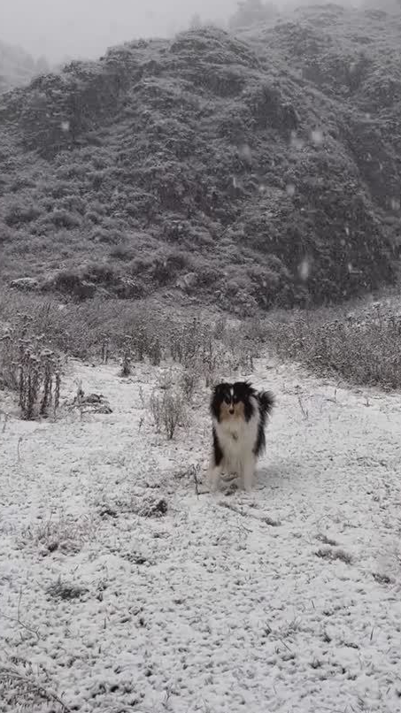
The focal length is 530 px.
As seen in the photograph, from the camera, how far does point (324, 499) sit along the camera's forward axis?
4.45 m

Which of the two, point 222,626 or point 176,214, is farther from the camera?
point 176,214

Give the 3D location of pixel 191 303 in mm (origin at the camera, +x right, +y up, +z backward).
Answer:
(-366, 2249, -22604)

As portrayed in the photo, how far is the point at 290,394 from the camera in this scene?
8265 mm

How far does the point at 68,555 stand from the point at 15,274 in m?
19.6

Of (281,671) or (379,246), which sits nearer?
(281,671)

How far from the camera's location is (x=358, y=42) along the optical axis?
41.9m

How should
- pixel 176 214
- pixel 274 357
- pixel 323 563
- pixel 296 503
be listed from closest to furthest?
pixel 323 563 < pixel 296 503 < pixel 274 357 < pixel 176 214

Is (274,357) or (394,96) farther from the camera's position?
(394,96)

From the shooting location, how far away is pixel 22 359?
7.18m

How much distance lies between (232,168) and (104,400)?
2387 cm

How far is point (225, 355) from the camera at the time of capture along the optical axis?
11288 mm

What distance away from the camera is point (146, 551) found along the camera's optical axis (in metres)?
3.70

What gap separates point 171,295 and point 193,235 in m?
4.61

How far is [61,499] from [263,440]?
2.00m

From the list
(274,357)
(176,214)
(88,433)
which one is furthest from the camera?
(176,214)

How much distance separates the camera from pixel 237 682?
2.51 m

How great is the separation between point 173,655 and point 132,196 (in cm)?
2625

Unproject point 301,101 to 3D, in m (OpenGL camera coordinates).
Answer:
(6.51, 16.47, -33.84)

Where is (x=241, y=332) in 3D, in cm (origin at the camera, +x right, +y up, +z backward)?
(111, 67, -1440)

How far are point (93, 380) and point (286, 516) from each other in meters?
5.34

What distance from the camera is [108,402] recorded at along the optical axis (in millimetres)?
7678

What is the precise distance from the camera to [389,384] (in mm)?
8054
